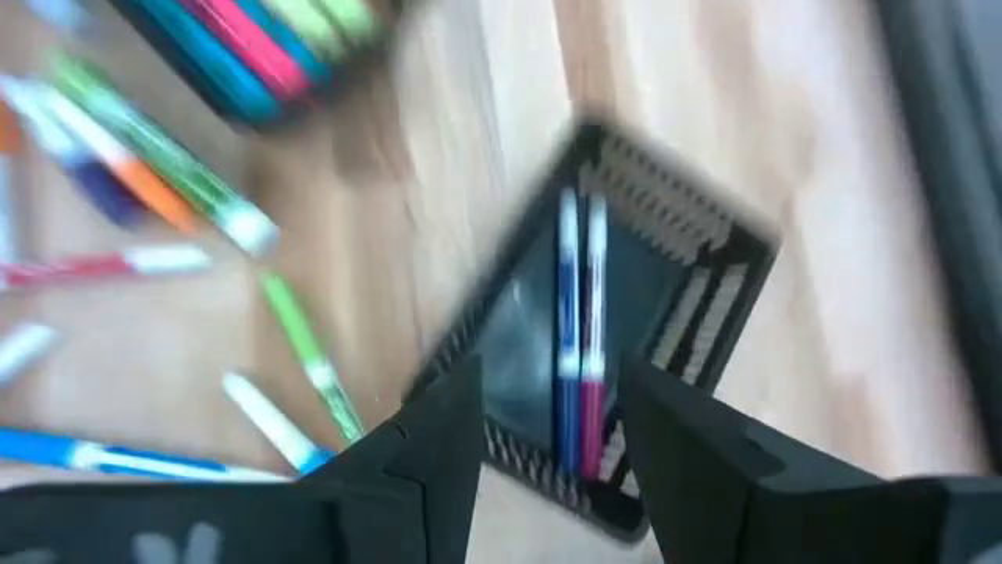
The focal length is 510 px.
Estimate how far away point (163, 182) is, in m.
0.23
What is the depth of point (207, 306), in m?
0.23
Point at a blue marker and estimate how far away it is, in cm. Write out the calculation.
Position in the image: (569, 304)
Opposite edges: (568, 188), (568, 470)
Span in pixels = 470 − 188 = 282 px
Actual span ≈ 14.2 cm
Distance from the camera = focal length × actual span ÷ span in pixels = 510 × 14.2 ÷ 282 = 25.7 cm
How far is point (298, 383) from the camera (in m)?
0.24
